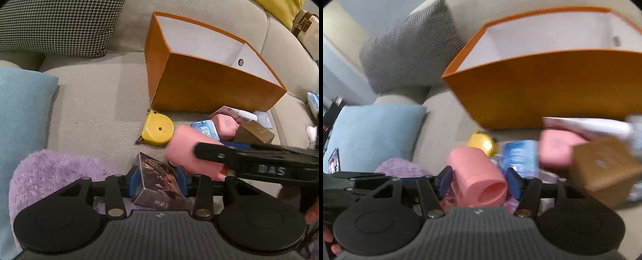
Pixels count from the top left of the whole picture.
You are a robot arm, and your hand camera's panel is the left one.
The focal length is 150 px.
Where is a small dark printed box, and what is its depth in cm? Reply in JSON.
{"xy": [157, 183], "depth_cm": 12.8}
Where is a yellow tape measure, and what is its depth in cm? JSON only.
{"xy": [157, 130], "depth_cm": 22.7}
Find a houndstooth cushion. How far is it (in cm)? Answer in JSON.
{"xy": [58, 26], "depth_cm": 18.8}
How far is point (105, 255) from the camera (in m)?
0.036
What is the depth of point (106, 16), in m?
0.214
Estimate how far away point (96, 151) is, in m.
0.210
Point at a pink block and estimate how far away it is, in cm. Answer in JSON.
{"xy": [225, 125], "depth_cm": 24.2}
